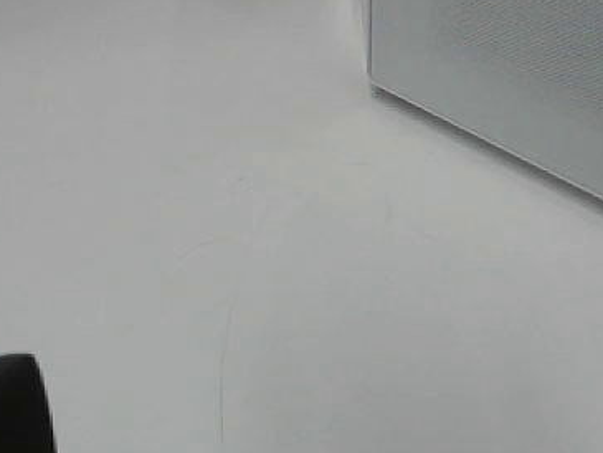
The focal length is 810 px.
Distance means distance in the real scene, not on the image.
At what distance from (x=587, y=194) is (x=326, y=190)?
0.507ft

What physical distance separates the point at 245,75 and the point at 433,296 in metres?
0.223

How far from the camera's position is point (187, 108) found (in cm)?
54.5

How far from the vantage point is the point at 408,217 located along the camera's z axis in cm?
46.9

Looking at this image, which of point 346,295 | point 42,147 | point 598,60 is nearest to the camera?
point 598,60

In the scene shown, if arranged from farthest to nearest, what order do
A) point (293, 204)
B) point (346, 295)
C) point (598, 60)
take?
1. point (293, 204)
2. point (346, 295)
3. point (598, 60)

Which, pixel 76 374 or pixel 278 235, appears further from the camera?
pixel 278 235

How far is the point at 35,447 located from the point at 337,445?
275mm

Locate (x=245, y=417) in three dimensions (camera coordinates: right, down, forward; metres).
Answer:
(-0.026, 0.091, 0.392)

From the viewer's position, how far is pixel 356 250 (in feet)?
1.494

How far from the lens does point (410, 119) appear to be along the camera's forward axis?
20.61 inches

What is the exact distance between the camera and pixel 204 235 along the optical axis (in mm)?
471

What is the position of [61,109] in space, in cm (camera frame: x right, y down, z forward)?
(-15.6, -7.6, 55.2)

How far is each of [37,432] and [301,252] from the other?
0.339 metres

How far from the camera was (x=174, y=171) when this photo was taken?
50.7 centimetres

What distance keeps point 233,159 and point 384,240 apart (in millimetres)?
114

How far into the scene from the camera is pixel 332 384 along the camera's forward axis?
1.315ft

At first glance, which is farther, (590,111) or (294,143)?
(294,143)

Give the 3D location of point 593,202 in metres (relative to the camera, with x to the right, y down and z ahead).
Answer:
(0.171, -0.014, 0.465)

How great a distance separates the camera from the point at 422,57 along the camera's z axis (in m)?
0.475

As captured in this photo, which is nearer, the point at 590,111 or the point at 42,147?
the point at 590,111

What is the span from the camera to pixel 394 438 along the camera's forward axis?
0.379 metres

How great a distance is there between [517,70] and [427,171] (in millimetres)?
89
